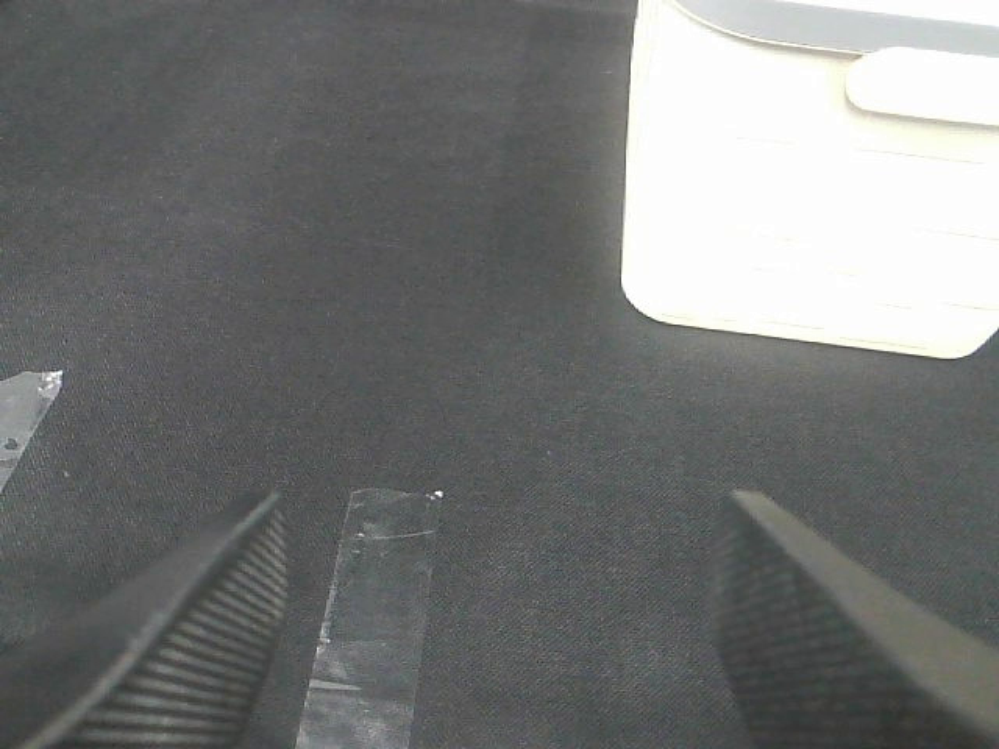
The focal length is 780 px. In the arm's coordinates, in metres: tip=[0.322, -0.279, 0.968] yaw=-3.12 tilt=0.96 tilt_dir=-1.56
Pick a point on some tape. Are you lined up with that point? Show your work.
Tape: at (376, 607)
Where the gripper would land if it went straight down: below the picture
Gap right in the picture ≈ -0.046 m
Gap up in the picture ≈ 0.061 m
Picture right, in the arm's axes = (cos(yaw), sin(yaw)) = (cos(-3.12), sin(-3.12)) = (-1.000, -0.022)
Picture up, in the arm's axes = (-sin(yaw), cos(yaw)) = (0.022, -1.000)
Move = gap right × picture right + gap up × picture up = -0.046 × (-1.000, -0.022) + 0.061 × (0.022, -1.000) = (0.047, -0.060) m
Goal = tip + move = (0.322, -0.279) + (0.047, -0.060) = (0.369, -0.339) m
Length of the move = √(0.047² + (-0.060)²) = 0.076 m
Lined up (within 0.02 m)? 0.076 ≥ 0.02, so no
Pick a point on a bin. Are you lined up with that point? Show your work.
Bin: at (810, 188)
Where the gripper would land if it went straight down: below the picture
Gap right in the picture ≈ 0.150 m
Gap up in the picture ≈ 0.219 m
Picture right, in the arm's axes = (cos(yaw), sin(yaw)) = (cos(-3.12), sin(-3.12)) = (-1.000, -0.022)
Picture up, in the arm's axes = (-sin(yaw), cos(yaw)) = (0.022, -1.000)
Move = gap right × picture right + gap up × picture up = 0.150 × (-1.000, -0.022) + 0.219 × (0.022, -1.000) = (-0.145, -0.222) m
Goal = tip + move = (0.322, -0.279) + (-0.145, -0.222) = (0.177, -0.501) m
Length of the move = √((-0.145)² + (-0.222)²) = 0.265 m
Lined up (within 0.02 m)? 0.265 ≥ 0.02, so no
